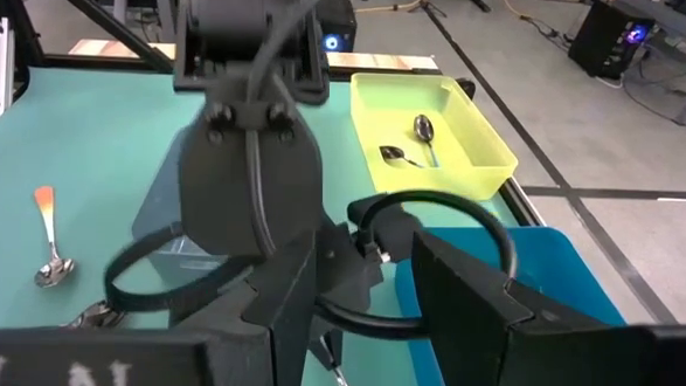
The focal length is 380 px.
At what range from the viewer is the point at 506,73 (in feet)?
9.637

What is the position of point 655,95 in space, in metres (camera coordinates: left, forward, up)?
(-2.379, 2.884, 0.744)

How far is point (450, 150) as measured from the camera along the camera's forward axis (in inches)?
24.19

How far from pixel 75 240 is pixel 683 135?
10.805 ft

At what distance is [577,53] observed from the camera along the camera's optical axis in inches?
125.30

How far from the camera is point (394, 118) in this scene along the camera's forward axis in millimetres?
669

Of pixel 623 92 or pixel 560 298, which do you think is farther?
pixel 623 92

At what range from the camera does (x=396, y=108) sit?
0.688 meters

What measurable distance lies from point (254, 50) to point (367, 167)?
36.8cm

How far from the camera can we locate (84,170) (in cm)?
49.0

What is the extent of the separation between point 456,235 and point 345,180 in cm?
18.8

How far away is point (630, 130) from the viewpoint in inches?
96.88

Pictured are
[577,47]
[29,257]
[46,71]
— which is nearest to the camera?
[29,257]

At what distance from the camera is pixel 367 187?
53.0 centimetres

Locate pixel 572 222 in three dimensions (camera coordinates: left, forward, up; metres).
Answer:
(-1.058, 1.763, -0.137)

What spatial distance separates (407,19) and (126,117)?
349.8 cm

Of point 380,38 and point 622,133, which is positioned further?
point 380,38

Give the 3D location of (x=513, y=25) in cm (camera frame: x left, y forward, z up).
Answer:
(-174.6, 384.8, 171.8)

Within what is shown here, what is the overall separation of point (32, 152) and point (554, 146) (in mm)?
2406

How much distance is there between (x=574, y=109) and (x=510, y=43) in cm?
111.5

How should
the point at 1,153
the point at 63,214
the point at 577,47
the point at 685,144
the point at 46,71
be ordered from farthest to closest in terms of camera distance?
the point at 577,47
the point at 685,144
the point at 46,71
the point at 1,153
the point at 63,214

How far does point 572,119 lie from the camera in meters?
2.489

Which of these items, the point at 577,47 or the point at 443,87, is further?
the point at 577,47
